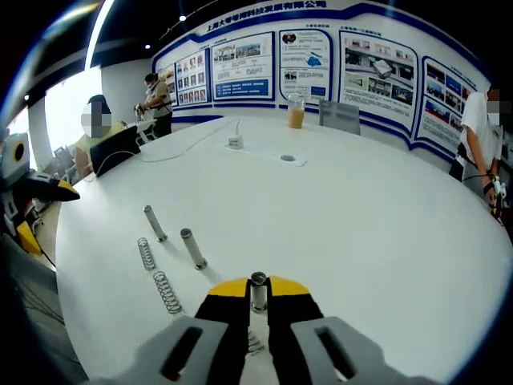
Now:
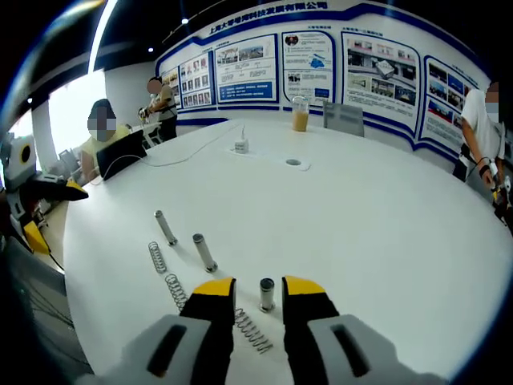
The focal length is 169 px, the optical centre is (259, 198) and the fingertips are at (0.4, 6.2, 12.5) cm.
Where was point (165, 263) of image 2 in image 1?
[154, 260]
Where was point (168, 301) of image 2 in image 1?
[157, 300]
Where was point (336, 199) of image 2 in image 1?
[332, 196]
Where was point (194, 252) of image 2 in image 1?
[182, 248]
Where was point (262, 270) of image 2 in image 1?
[251, 266]
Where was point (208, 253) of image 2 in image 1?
[197, 249]
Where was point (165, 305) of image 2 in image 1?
[154, 304]
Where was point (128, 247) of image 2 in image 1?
[119, 243]
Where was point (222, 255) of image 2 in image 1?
[213, 252]
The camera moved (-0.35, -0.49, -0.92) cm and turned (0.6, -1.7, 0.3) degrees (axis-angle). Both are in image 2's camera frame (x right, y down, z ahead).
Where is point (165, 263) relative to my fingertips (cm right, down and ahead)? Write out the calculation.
Match in image 1: (154, 260)
Lens distortion: too large to triangulate
Estimated depth ≈ 19.2 cm
Right of the camera ≈ -12.9 cm
Down from the camera ≈ 8.9 cm
Offset = (right, down, depth) − fingertips = (-12.9, 8.9, 19.2) − (0.4, 6.2, 12.5) = (-13.3, 2.7, 6.7) cm
Would closing now pinch that exact spot? no
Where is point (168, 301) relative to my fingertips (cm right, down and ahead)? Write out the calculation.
Match in image 1: (157, 300)
Lens distortion: too large to triangulate
Estimated depth ≈ 14.7 cm
Right of the camera ≈ -10.5 cm
Down from the camera ≈ 12.0 cm
Offset = (right, down, depth) − fingertips = (-10.5, 12.0, 14.7) − (0.4, 6.2, 12.5) = (-10.9, 5.8, 2.2) cm
Would closing now pinch that exact spot? no
